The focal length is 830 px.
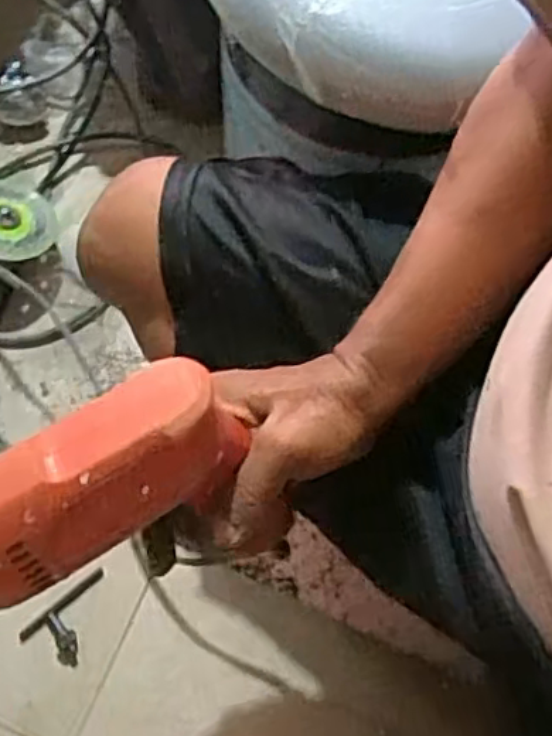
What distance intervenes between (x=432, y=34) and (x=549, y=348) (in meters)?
0.233

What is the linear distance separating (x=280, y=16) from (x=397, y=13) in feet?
0.233

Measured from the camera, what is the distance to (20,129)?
91.1 centimetres

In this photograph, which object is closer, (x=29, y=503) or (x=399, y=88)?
(x=29, y=503)

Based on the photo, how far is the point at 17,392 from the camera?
32.23 inches

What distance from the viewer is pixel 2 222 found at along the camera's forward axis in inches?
31.56

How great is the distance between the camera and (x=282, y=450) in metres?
0.436

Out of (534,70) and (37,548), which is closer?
(37,548)

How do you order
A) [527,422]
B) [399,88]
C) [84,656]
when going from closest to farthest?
[527,422] → [399,88] → [84,656]

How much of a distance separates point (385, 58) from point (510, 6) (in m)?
0.080

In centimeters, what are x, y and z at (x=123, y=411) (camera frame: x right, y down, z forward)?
(-7.3, 1.9, 39.3)

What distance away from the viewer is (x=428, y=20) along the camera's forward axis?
1.628ft

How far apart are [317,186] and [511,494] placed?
0.290 meters

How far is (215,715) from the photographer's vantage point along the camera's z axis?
629 mm

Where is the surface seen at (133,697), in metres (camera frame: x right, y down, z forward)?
(-0.108, 0.244, 0.633)

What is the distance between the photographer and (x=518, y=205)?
0.439 m

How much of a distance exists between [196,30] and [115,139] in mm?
165

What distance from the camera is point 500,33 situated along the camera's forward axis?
494 millimetres

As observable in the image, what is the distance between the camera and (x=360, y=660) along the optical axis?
0.660m

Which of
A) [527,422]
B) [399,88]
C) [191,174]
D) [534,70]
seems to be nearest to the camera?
[527,422]

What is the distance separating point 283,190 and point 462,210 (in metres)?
0.155

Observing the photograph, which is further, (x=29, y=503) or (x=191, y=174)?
(x=191, y=174)

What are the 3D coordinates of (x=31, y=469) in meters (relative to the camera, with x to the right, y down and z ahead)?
(-0.114, 0.046, 0.381)
